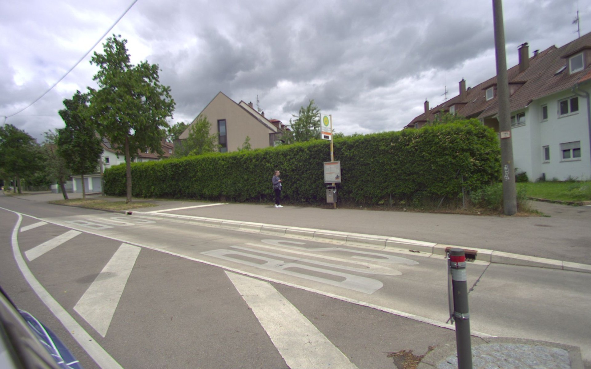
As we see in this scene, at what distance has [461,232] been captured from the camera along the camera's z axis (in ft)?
24.1

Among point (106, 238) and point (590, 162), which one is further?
point (590, 162)

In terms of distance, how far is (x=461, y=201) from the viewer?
410 inches

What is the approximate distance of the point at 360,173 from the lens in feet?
41.5

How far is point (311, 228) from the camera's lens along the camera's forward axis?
8.68m

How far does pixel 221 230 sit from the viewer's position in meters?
9.88

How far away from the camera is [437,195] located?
1091 centimetres

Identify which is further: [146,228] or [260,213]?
[260,213]

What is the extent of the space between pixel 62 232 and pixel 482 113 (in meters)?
33.2

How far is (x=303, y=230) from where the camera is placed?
8.50m

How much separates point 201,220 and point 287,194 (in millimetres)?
5148

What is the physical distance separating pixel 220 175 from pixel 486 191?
1367 centimetres

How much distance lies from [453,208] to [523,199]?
1971 mm

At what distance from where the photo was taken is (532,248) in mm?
5853

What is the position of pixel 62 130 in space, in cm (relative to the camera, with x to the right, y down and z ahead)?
(-1805, -405, 2421)

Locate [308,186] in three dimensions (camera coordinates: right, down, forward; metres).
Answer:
(0.83, 0.14, 14.32)

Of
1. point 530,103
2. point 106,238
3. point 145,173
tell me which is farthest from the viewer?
point 145,173

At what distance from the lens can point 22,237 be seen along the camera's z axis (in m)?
8.90

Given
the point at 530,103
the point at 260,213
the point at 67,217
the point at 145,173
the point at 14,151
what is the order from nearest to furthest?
the point at 260,213 < the point at 67,217 < the point at 530,103 < the point at 145,173 < the point at 14,151

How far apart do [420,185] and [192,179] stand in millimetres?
14899

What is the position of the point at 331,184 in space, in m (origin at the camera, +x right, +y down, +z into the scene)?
(1.82, 0.05, 13.70)

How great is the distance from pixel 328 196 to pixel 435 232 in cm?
583

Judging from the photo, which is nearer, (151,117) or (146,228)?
(146,228)
